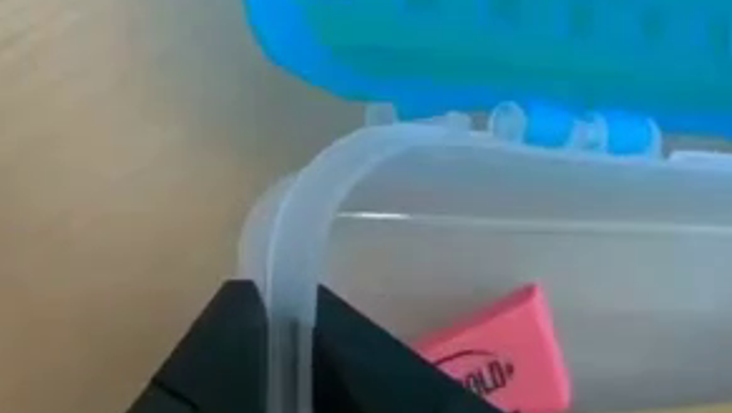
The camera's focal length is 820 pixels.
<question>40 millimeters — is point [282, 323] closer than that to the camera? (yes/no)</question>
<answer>no</answer>
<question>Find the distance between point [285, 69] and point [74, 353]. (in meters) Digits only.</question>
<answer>0.058</answer>
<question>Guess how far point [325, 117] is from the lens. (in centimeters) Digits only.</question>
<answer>14.1</answer>
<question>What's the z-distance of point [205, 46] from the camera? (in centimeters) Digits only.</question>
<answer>12.9</answer>
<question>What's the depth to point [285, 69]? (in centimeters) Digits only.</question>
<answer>13.7</answer>
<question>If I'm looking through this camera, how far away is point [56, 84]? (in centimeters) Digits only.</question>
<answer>11.6</answer>
